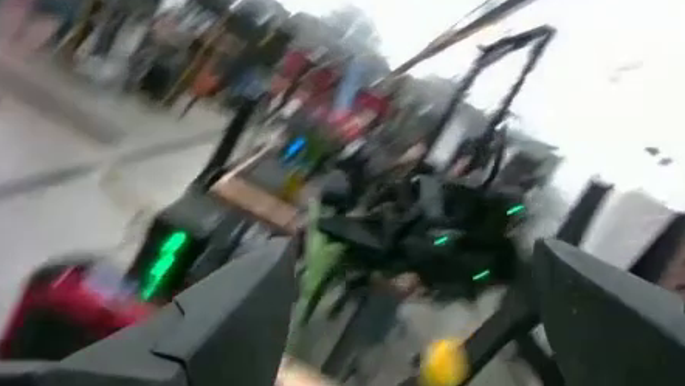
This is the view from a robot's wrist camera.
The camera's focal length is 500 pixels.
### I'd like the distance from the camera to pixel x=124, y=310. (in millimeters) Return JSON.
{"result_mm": 1543}

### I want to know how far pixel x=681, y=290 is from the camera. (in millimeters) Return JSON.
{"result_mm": 2761}

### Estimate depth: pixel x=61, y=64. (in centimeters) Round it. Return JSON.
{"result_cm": 526}

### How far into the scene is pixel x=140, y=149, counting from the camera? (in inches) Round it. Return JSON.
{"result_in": 168}

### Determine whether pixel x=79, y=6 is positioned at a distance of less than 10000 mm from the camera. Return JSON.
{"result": true}

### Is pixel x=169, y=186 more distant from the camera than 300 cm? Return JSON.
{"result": true}

